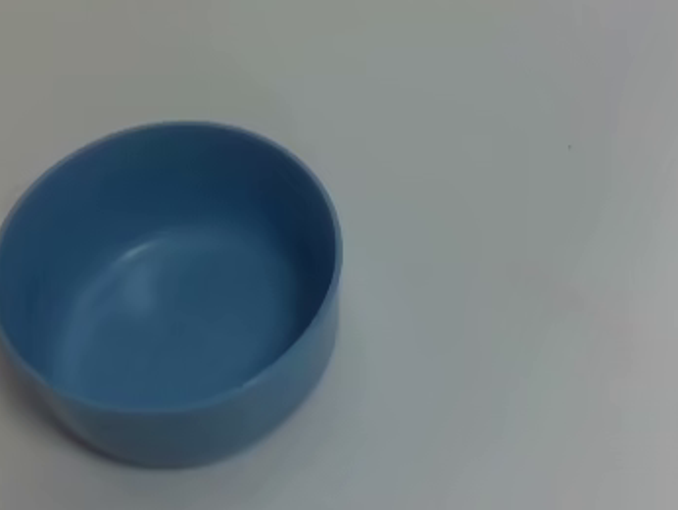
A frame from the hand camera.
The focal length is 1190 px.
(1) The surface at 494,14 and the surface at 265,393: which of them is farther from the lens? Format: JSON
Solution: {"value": "surface at 494,14"}
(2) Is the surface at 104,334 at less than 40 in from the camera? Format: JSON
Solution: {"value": true}
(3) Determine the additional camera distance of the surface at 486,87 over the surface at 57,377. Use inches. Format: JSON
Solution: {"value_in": 3.2}
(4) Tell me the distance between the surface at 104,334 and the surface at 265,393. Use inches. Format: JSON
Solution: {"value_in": 3.1}
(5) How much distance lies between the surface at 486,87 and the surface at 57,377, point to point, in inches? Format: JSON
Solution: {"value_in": 8.3}
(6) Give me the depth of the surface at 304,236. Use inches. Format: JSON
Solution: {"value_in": 16.9}
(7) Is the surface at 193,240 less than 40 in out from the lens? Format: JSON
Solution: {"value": true}
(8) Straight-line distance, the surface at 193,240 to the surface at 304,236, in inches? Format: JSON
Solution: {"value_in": 1.9}
